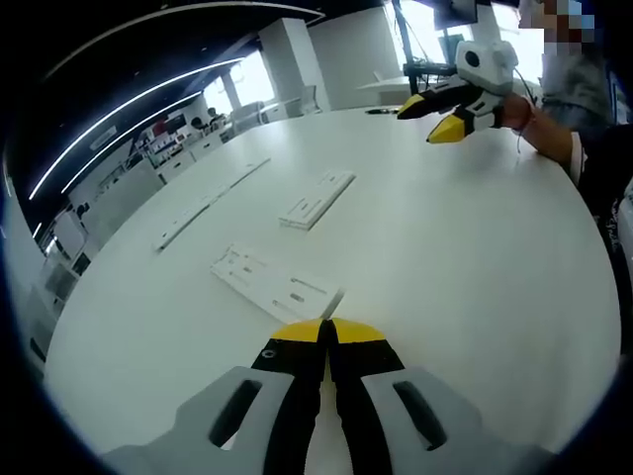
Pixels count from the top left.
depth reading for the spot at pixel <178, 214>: 15 in
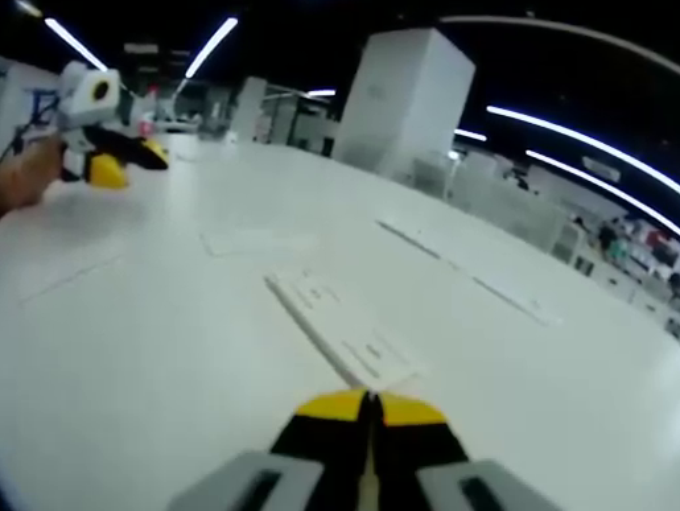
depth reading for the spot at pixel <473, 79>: 128 in
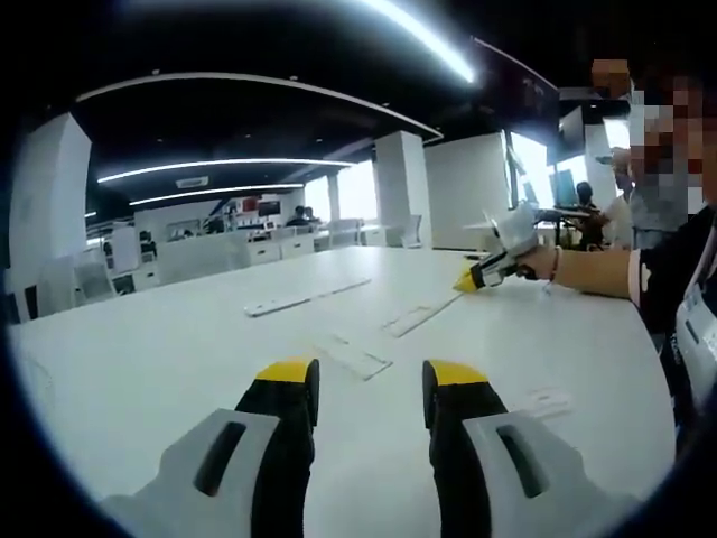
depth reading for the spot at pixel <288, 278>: 27 in
